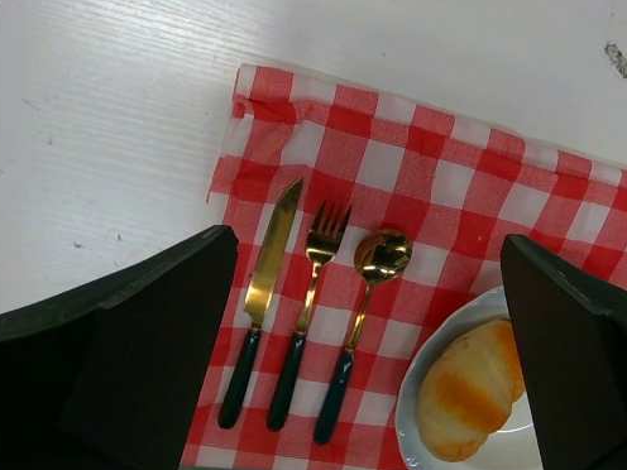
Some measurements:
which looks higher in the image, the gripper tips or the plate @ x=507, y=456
the gripper tips

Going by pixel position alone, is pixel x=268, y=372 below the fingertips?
yes

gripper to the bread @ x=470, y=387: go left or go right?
right

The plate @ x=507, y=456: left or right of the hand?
right

